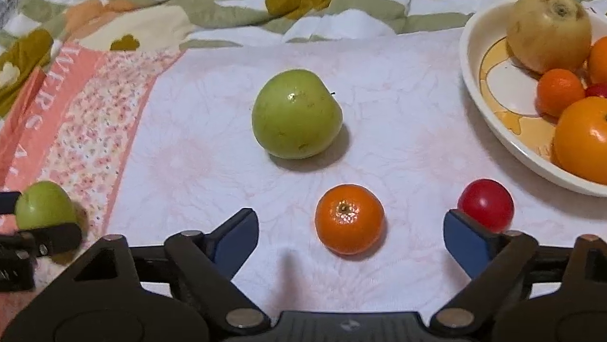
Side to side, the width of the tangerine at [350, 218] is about 0.036 meters.
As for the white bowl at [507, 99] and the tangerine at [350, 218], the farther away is the white bowl.
